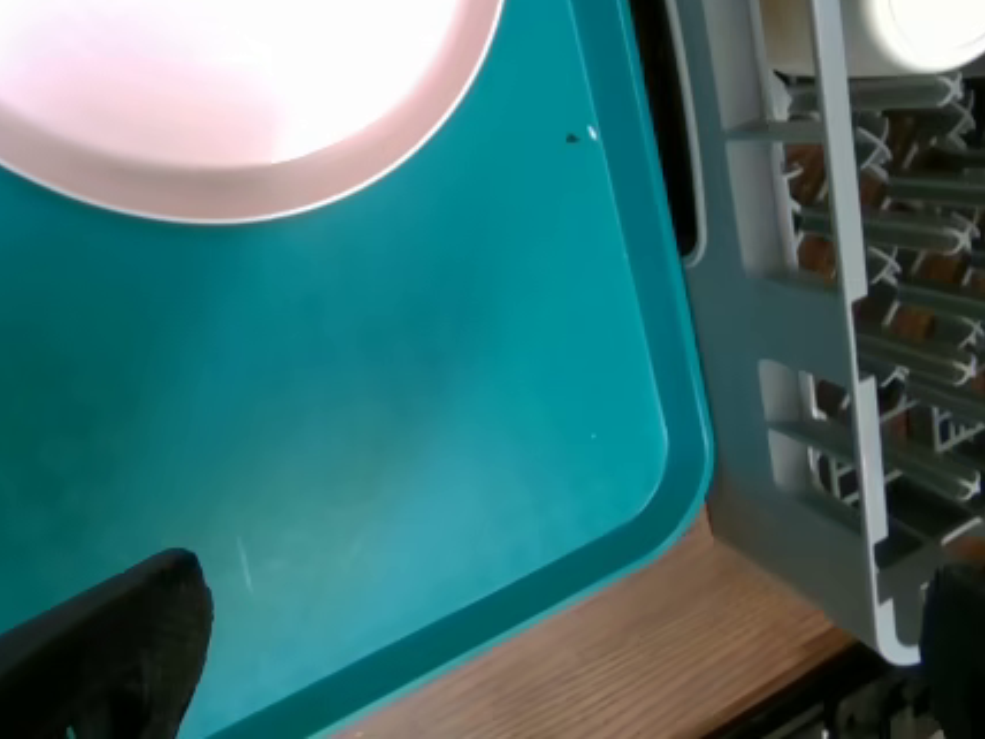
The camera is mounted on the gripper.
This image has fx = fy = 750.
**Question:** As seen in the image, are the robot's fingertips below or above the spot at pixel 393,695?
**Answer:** Above

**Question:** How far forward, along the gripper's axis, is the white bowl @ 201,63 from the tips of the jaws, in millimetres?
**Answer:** 173 millimetres

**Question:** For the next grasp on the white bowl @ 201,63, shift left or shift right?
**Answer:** Left

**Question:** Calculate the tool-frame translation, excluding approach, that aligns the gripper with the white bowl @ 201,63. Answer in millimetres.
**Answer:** 114 millimetres left and 44 millimetres up

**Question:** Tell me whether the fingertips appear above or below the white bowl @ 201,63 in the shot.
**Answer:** Below

